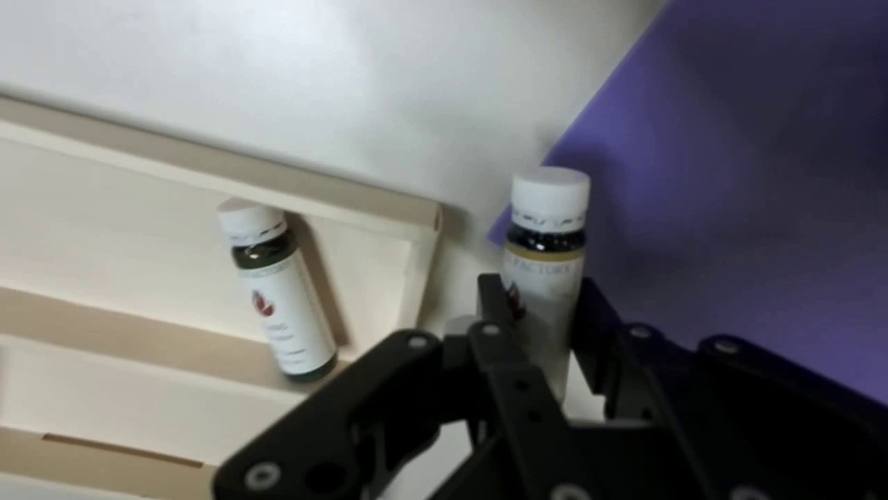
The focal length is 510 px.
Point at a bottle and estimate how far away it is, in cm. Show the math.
Position in the image: (266, 254)
Endpoints: (252, 297), (308, 275)
Size in the image = sqrt((308 - 252)^2 + (297 - 275)^2) = 60 px
Physical size ≈ 2.2 cm
Depth = focal length * physical size / size in the image = 510 * 2.2 / 60 = 18.7 cm
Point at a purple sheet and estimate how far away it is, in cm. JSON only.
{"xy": [726, 139], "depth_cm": 18.2}
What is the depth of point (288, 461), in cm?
8.4
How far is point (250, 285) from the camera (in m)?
0.19
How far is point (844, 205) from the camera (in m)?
0.19
